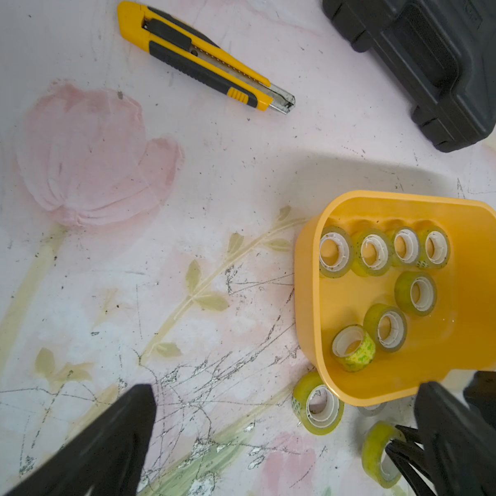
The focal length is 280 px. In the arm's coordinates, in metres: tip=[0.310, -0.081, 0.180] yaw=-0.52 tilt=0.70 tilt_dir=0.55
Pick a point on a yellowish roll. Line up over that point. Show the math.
Yellowish roll: at (352, 345)
Going straight down, the gripper lands at: (217, 329)
Gap right in the image ≈ 0.132 m
Gap up in the image ≈ -0.023 m
Image right, in the arm's axes = (cos(yaw), sin(yaw)) = (cos(-0.52), sin(-0.52)) = (0.868, -0.497)
Image up, in the arm's axes = (-sin(yaw), cos(yaw)) = (0.497, 0.868)
Move = gap right × image right + gap up × image up = 0.132 × (0.868, -0.497) + (-0.023) × (0.497, 0.868) = (0.103, -0.086) m
Target = tip + move = (0.310, -0.081) + (0.103, -0.086) = (0.413, -0.167) m
Distance to move = √(0.103² + (-0.086)²) = 0.134 m
Already lined up (within 0.02 m)? 0.134 ≥ 0.02, so no
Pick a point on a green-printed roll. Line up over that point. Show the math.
Green-printed roll: at (416, 288)
Going straight down, the gripper lands at: (217, 329)
Gap right in the image ≈ 0.224 m
Gap up in the image ≈ 0.029 m
Image right, in the arm's axes = (cos(yaw), sin(yaw)) = (cos(-0.52), sin(-0.52)) = (0.868, -0.497)
Image up, in the arm's axes = (-sin(yaw), cos(yaw)) = (0.497, 0.868)
Move = gap right × image right + gap up × image up = 0.224 × (0.868, -0.497) + 0.029 × (0.497, 0.868) = (0.209, -0.086) m
Target = tip + move = (0.310, -0.081) + (0.209, -0.086) = (0.519, -0.167) m
Distance to move = √(0.209² + (-0.086)²) = 0.226 m
Already lined up (within 0.02 m)? 0.226 ≥ 0.02, so no
